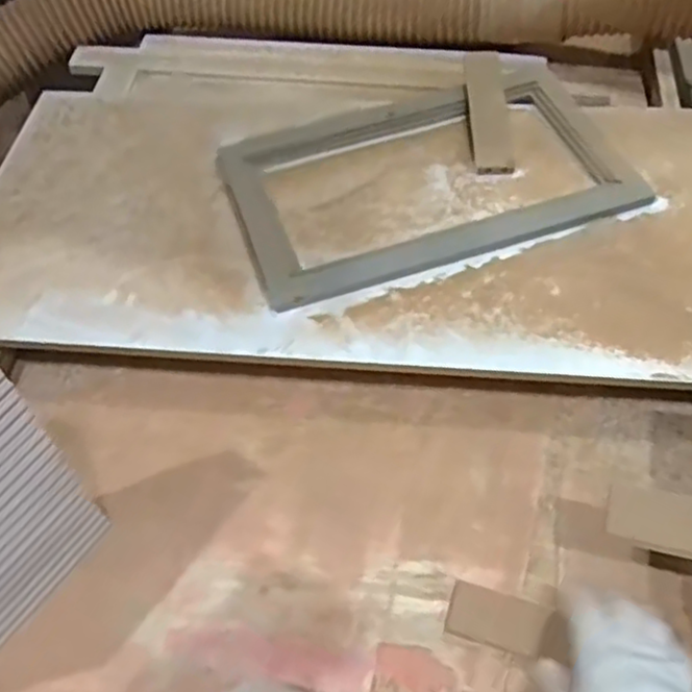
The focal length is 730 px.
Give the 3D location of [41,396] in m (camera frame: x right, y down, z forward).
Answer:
(-0.304, 0.050, 0.729)

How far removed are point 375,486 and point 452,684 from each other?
179 millimetres

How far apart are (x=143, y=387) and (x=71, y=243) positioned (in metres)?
0.189

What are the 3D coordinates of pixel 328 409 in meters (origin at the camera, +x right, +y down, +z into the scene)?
(-0.017, 0.063, 0.731)

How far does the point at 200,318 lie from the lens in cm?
72.7

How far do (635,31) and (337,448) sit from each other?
70.2 cm

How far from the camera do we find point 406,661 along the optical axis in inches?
23.23

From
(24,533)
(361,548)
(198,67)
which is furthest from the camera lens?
(198,67)

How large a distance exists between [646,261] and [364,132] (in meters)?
0.360

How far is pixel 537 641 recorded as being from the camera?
0.581 metres

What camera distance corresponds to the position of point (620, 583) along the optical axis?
619 mm

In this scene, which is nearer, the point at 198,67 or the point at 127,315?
the point at 127,315

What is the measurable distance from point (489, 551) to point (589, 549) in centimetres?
8.8

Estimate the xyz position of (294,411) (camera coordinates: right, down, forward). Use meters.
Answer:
(-0.052, 0.066, 0.735)

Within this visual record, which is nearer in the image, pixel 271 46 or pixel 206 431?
pixel 206 431

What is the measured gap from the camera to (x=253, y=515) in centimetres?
66.7

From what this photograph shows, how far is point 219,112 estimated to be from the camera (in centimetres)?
93.2

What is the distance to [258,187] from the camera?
84.1cm

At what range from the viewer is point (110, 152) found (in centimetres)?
89.6

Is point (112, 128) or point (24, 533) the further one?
point (112, 128)

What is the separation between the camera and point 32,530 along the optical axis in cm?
57.0

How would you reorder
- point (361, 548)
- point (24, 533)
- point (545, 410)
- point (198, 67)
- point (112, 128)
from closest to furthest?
point (24, 533) < point (361, 548) < point (545, 410) < point (112, 128) < point (198, 67)

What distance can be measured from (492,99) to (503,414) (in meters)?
0.413
